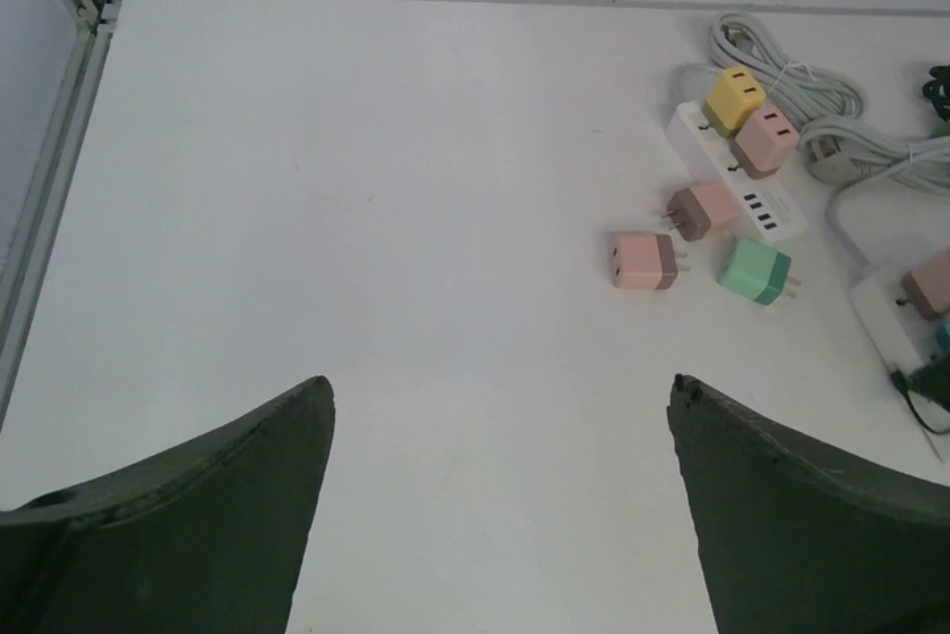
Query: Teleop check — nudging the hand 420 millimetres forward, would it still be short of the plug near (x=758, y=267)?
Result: No
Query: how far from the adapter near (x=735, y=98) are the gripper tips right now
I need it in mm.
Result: 434
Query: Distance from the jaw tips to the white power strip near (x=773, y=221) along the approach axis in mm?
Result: 282
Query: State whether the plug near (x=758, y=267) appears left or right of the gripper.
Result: right
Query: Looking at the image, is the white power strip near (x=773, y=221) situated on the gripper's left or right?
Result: right
